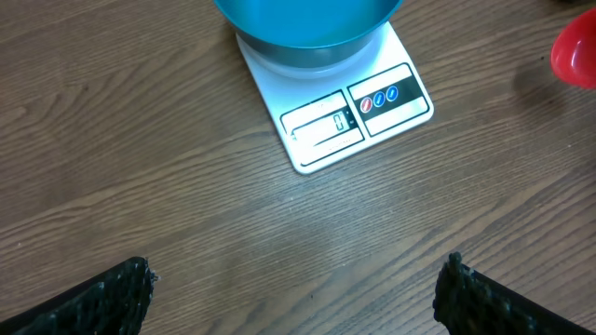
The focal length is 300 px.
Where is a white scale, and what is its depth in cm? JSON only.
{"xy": [345, 105], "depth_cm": 29.7}
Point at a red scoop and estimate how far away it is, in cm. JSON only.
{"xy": [574, 47], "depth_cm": 24.7}
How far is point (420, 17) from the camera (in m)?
0.34
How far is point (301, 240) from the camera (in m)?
0.29
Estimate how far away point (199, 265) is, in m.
0.29
